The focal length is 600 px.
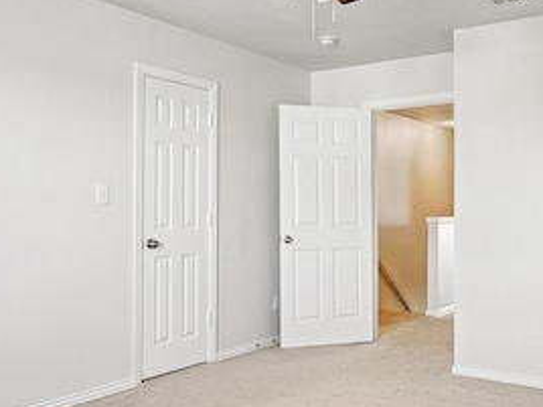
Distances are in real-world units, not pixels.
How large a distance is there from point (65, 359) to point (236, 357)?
56.7 inches

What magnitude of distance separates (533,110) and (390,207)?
10.5 feet

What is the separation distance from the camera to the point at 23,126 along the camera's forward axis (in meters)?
3.47

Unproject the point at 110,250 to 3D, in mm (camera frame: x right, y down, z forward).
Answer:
(-994, 297, 3906)

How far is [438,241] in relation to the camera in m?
6.51

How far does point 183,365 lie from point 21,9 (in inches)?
98.7

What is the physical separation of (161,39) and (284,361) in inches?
98.0

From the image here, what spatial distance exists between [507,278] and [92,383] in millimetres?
2734

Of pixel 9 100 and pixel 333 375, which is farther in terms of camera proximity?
pixel 333 375

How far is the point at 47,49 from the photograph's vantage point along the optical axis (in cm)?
361

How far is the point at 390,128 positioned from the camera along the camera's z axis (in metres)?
6.95

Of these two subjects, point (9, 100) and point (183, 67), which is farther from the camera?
point (183, 67)

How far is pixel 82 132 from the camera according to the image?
377 cm

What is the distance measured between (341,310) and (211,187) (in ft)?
5.07

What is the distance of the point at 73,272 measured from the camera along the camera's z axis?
3699mm

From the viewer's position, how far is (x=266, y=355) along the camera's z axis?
4750mm

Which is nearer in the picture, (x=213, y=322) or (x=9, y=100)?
(x=9, y=100)

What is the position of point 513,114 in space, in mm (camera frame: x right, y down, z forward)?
(1623, -593, 3870)

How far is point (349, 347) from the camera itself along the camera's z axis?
16.2 feet

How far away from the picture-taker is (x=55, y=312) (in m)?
3.60

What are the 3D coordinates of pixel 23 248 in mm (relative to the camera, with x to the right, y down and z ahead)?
(-1341, 248, 3452)
